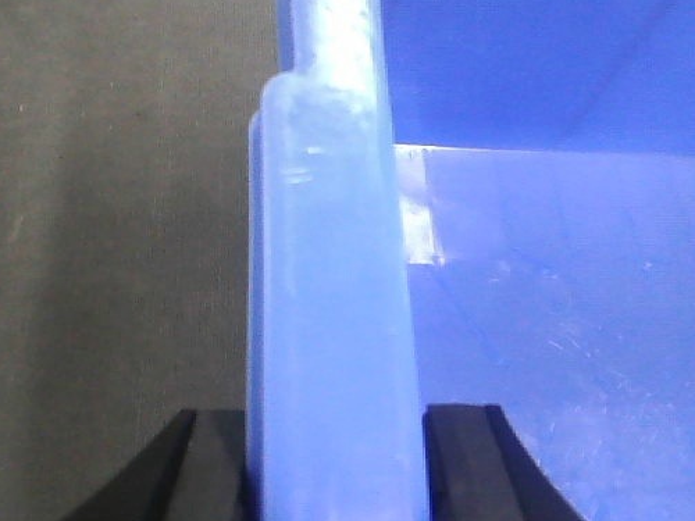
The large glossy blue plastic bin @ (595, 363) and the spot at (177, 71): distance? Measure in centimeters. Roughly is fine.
Around 42 centimeters.
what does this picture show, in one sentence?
it's a close-up from a gripper camera of a light blue rounded edge, with a shiny blue bin interior on the right and a dark speckled surface on the left.
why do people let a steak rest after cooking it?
resting helps the meat hold on to its juices when you cut it.
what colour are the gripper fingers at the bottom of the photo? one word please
black
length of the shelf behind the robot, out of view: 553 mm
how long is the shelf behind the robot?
the shelf behind the robot is 553 mm long.
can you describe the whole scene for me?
a smooth, light blue rounded shape runs up the middle of the view, with dark gripper fingers on either side of it at the bottom. to the right is a shiny, deeper blue surface that looks like the inside of a plastic bin, with a bright white reflection on it. the left side is a dark grey-brown surface with small pale specks.
